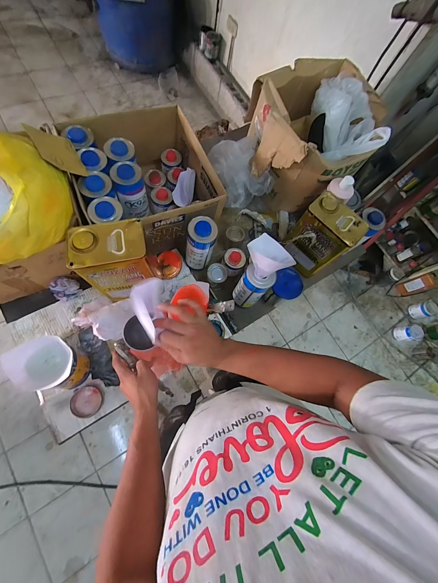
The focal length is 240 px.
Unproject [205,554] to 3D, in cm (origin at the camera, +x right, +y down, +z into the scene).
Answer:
(-1.2, 23.3, 21.5)

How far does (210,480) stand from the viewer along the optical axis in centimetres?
28.5

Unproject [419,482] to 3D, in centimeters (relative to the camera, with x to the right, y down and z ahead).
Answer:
(16.2, 15.5, 19.5)

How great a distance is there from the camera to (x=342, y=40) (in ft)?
3.786

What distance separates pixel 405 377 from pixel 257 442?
180.6 centimetres

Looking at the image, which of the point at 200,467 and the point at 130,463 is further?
the point at 130,463

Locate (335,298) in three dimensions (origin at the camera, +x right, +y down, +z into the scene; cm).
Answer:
(81.7, 5.0, 169.6)

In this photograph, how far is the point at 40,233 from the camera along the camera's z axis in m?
0.498

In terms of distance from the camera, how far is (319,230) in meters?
0.702

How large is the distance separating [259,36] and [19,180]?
1.911 m

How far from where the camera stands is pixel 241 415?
37.0cm

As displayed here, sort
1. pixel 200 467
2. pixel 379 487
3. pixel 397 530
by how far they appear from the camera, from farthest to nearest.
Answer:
pixel 200 467 → pixel 379 487 → pixel 397 530

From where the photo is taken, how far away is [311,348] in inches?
60.75

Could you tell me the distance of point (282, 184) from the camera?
83.8 centimetres

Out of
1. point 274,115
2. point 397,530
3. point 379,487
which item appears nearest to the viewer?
point 397,530

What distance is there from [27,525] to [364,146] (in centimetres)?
196.4

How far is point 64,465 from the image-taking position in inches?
44.50

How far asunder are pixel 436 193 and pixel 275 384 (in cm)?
160.5

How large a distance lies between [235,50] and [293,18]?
0.551 m

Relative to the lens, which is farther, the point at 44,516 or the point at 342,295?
the point at 342,295

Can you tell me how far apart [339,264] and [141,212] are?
0.711 metres

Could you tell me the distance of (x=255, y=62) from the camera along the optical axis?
165.8 centimetres

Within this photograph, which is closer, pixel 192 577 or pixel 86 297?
pixel 192 577
